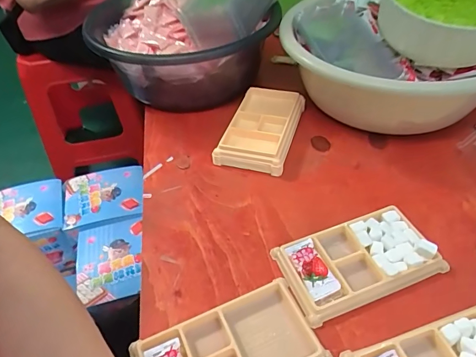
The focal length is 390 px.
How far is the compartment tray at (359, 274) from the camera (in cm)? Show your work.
Endpoints: (297, 301), (434, 243)
Actual span ~ 13.4 cm
Span in the image = sqrt((434 - 297)**2 + (301 - 243)**2) = 149 px
Distance from the camera = focal length * actual span / span in the image = 390 * 13.4 / 149 = 35.1 cm
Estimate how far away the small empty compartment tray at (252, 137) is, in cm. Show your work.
Endpoints: (272, 89), (244, 169)
Actual span ~ 10.5 cm
Span in the image = sqrt((272 - 244)**2 + (169 - 89)**2) = 85 px
Distance from the camera = focal length * actual span / span in the image = 390 * 10.5 / 85 = 48.2 cm
